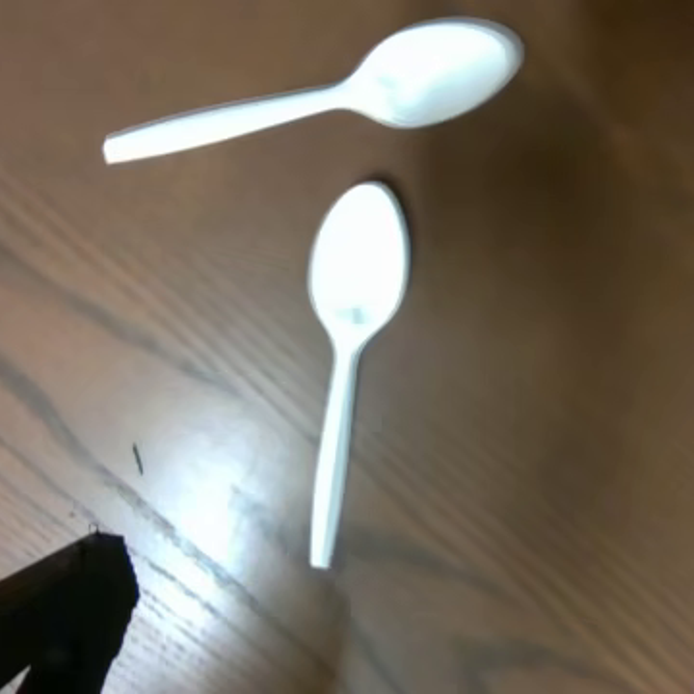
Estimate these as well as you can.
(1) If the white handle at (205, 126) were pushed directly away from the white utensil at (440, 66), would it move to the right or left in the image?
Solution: Left.
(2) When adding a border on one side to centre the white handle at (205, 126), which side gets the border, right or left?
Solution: Left.
